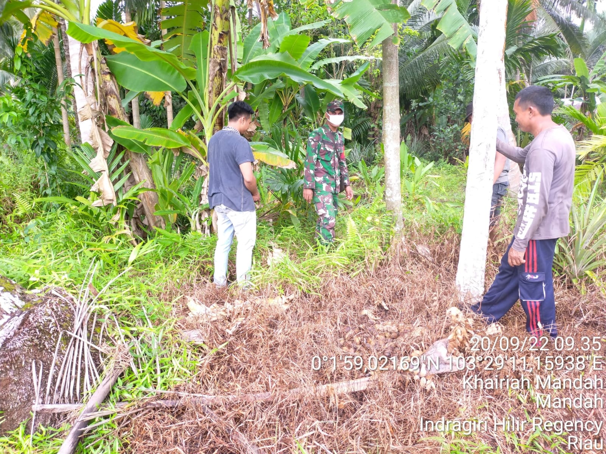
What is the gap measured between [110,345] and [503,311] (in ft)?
9.21

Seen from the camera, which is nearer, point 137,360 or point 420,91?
point 137,360

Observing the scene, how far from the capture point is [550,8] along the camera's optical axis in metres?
14.9

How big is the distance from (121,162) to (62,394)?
294cm

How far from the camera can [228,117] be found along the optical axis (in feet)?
12.6

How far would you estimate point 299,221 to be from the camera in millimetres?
4906

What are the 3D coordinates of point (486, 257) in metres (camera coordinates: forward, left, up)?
(3.79, -1.75, -0.29)

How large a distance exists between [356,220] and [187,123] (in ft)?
23.9

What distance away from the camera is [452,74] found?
383 inches

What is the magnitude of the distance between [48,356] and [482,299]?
10.1 feet

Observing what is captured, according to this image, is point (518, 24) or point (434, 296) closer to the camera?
point (434, 296)

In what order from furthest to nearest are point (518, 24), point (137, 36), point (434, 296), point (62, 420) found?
point (518, 24)
point (137, 36)
point (434, 296)
point (62, 420)

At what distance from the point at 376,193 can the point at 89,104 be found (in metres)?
3.88

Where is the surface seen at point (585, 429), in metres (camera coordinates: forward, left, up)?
(2.19, -1.55, -1.12)

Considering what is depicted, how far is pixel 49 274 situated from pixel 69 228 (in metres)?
1.18

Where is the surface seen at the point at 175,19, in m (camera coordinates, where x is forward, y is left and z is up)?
(5.34, 1.71, 2.78)

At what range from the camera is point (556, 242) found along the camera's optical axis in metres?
2.75

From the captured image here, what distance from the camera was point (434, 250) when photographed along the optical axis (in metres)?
4.04

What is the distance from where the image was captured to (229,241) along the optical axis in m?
3.78

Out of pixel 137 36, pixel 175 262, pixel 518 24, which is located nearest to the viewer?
pixel 175 262

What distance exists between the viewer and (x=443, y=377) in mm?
2545

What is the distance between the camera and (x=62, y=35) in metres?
6.44

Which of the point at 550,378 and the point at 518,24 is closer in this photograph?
the point at 550,378
